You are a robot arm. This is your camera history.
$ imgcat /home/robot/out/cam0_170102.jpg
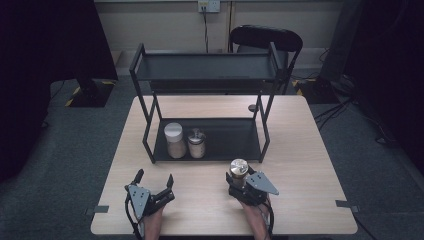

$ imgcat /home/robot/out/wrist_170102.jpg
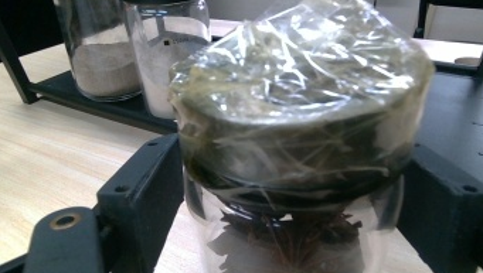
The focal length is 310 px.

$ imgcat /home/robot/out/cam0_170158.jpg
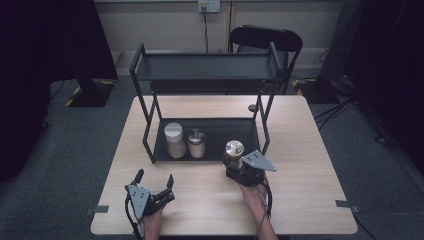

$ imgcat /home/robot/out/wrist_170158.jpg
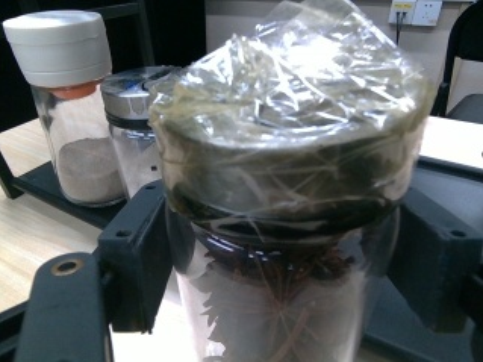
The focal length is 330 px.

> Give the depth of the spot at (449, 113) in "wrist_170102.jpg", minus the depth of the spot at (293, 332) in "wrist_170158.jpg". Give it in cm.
16.1 cm
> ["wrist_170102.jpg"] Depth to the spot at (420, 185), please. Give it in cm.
7.4 cm
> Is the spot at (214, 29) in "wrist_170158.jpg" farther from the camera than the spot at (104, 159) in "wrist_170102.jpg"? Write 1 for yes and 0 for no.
1
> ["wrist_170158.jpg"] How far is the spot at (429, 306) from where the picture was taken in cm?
7.4 cm
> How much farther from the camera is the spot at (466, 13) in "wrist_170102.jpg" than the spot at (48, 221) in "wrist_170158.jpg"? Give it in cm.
98.2 cm
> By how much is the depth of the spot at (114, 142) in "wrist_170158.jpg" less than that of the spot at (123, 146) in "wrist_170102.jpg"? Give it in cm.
3.2 cm
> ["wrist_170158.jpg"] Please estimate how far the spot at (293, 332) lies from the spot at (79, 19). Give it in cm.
21.2 cm
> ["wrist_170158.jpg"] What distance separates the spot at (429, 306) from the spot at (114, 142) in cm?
18.7 cm
